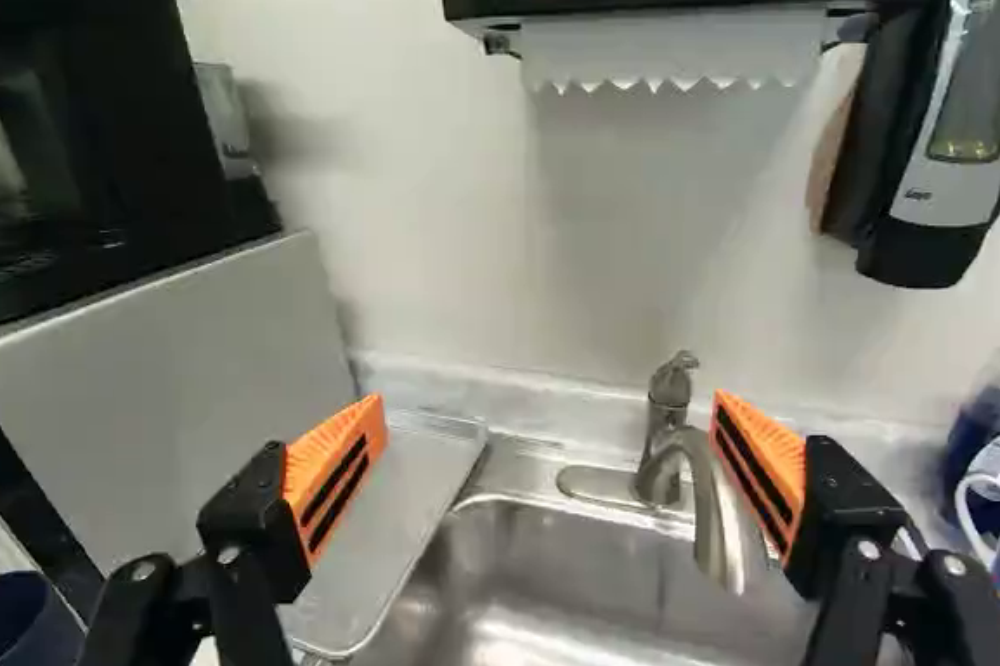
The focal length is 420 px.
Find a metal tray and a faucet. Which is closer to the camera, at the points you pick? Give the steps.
Metal tray: at (415, 483), depth ~ 57.1 cm
Faucet: at (711, 550), depth ~ 28.9 cm
Compare the depths: 28.9 < 57.1
Closer to the camera: faucet
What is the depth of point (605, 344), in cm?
59.4
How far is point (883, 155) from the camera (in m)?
0.360
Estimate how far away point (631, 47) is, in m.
0.278
